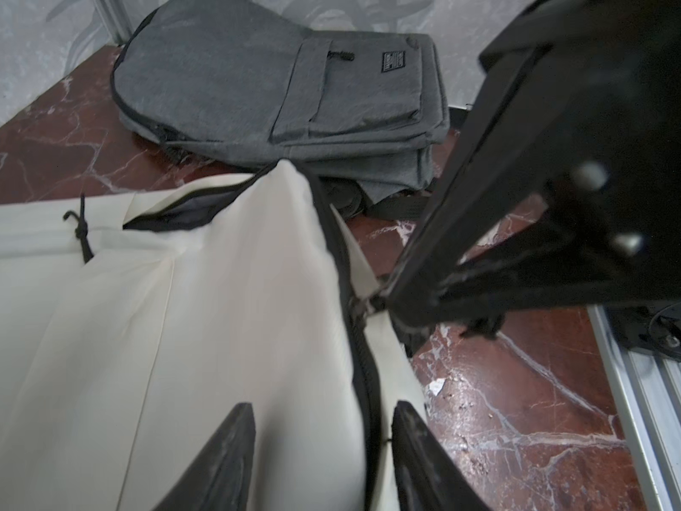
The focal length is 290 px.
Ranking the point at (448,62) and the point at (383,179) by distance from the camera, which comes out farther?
The point at (448,62), I'd say.
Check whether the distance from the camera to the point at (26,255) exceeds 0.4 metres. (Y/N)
N
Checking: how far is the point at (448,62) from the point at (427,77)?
Approximately 0.176 metres.
